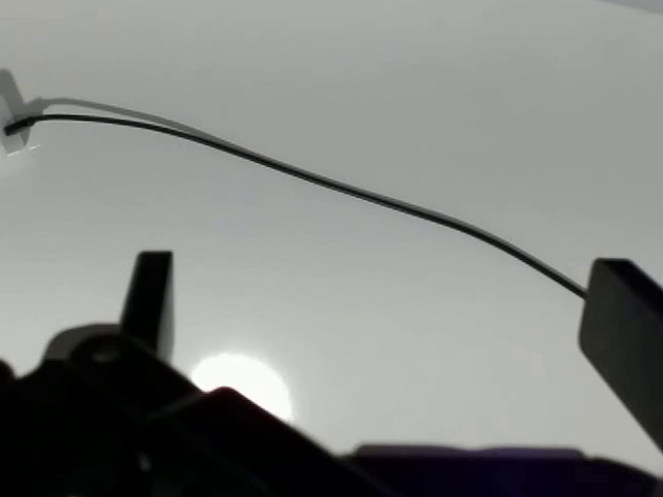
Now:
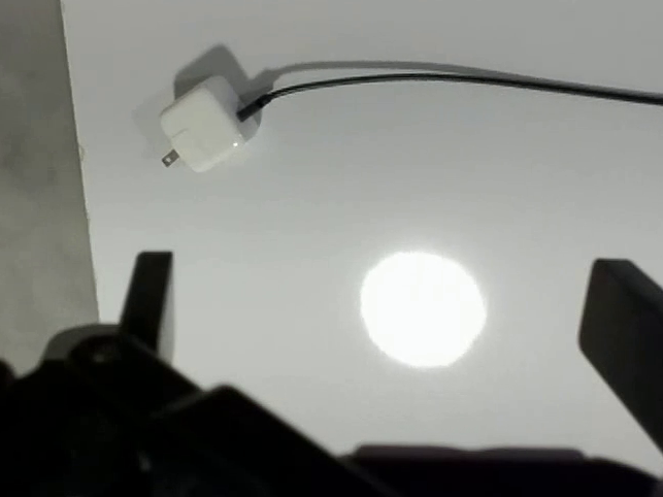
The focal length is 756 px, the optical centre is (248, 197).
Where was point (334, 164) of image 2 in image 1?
[81, 189]
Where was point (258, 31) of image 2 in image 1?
[38, 64]
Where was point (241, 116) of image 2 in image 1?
[8, 130]
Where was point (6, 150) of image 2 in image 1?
out of view
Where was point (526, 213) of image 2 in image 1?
[224, 259]
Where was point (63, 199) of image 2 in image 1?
out of view
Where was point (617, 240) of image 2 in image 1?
[288, 293]
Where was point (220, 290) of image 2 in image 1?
out of view
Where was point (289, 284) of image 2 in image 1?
[28, 292]
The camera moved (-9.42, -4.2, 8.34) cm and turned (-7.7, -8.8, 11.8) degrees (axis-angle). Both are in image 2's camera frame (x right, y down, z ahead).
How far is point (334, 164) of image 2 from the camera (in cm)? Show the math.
In image 1: (81, 189)
Lens distortion: small
Without the rotation = (81, 189) rotated by (7.7, 8.8, -11.8) degrees = (190, 111)
Shift in x = 190 - 334 = -144 px
Pixels from centre = 190 - 248 = -58 px
Depth = (focal length × move right - pixels from centre × move ahead) / shift = (756 × (-9.42) - (-58) × 8.34) / (-144) = (-7121.52 - (-483.72)) / (-144) = -6637.8 / (-144) = 46.1 cm
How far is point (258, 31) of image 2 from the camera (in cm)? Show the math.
In image 1: (38, 64)
Lens distortion: small
Without the rotation = (38, 64) rotated by (7.7, 8.8, -11.8) degrees = (121, -3)
Shift in x = 121 - 258 = -137 px
Pixels from centre = 121 - 248 = -127 px
Depth = (focal length × move right - pixels from centre × move ahead) / shift = (756 × (-9.42) - (-127) × 8.34) / (-137) = (-7121.52 - (-1059.18)) / (-137) = -6062.34 / (-137) = 44.3 cm
